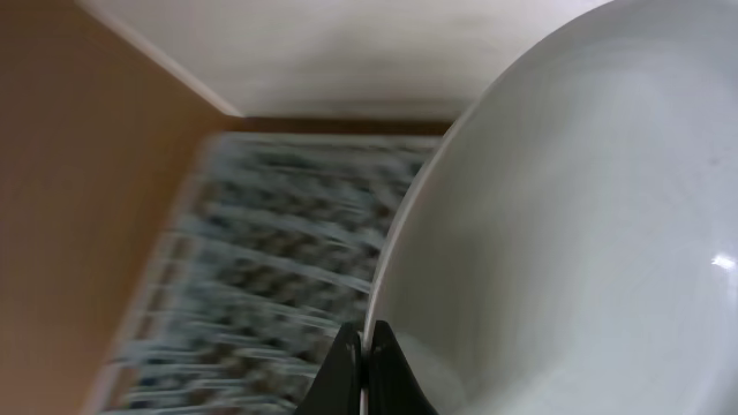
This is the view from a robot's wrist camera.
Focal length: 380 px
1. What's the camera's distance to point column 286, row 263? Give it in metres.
About 0.515 metres.
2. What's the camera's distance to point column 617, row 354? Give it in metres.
About 0.145 metres.
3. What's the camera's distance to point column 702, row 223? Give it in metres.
About 0.147 metres.
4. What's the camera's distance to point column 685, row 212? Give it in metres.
About 0.144 metres.
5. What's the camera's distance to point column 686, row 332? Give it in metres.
About 0.152 metres.
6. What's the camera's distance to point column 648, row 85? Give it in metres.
About 0.128 metres.
